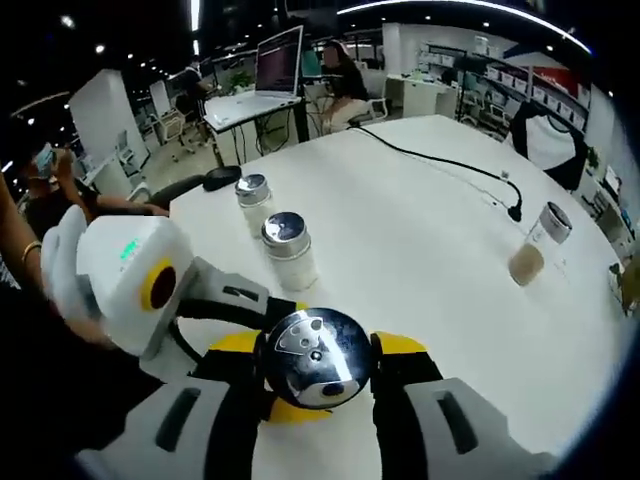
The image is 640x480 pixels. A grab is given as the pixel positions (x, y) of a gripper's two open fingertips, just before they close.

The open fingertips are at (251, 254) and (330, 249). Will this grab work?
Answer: Yes

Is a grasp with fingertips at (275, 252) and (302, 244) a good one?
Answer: No

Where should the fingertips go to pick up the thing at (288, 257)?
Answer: [[258, 257], [319, 239]]

